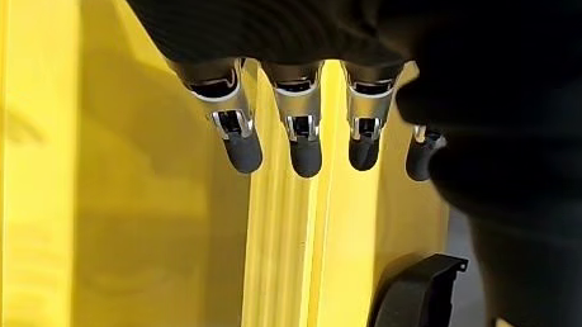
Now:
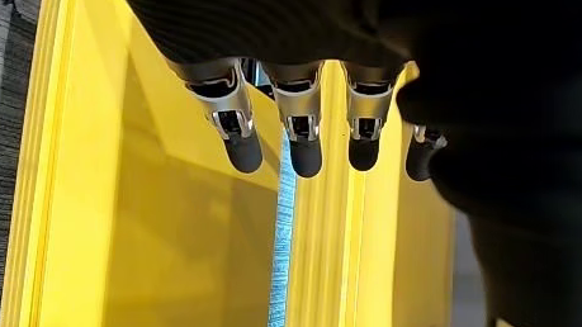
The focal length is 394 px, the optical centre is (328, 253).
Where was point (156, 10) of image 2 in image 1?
on the gripper
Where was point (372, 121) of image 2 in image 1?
on the gripper
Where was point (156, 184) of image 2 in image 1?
[126, 92]
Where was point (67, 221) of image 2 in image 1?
[24, 126]
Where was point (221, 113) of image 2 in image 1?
on the gripper
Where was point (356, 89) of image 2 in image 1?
on the gripper
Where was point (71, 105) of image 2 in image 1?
out of view
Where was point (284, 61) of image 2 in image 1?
on the gripper
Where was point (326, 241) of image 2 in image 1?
hidden
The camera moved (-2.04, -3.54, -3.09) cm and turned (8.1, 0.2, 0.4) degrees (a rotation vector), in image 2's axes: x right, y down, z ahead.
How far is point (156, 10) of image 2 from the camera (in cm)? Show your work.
Match in image 1: it moves with the camera, so can't triangulate
Estimated depth ≈ 7.9 cm
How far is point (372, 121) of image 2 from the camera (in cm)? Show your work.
Match in image 1: it moves with the camera, so can't triangulate
Estimated depth ≈ 15.4 cm
